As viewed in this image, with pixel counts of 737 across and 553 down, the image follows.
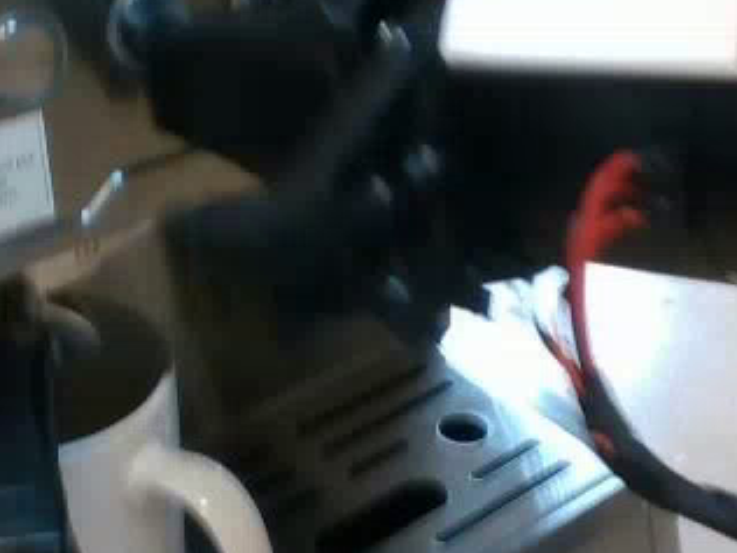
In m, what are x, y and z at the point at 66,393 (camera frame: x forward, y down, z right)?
(0.390, 0.032, -0.084)

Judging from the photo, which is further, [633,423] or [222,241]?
[633,423]

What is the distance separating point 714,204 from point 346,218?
5.7 centimetres

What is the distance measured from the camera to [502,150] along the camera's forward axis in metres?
0.24

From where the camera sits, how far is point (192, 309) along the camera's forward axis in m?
0.49

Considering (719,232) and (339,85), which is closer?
(719,232)

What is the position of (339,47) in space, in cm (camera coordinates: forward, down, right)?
(26.0, -4.2, -0.5)

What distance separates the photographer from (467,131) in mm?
239

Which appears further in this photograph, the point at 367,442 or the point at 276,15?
the point at 367,442

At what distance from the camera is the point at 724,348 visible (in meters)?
0.68

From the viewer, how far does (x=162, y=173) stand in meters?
0.32

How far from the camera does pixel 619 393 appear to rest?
65.2cm

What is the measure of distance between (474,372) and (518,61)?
0.35 meters

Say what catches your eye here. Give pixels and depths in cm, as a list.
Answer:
- white mug (110,467): 38.2 cm

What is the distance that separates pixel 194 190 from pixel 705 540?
32.5 cm

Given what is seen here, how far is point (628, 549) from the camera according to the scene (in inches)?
19.93

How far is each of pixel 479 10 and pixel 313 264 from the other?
0.05 meters

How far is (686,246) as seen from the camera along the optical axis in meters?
0.23
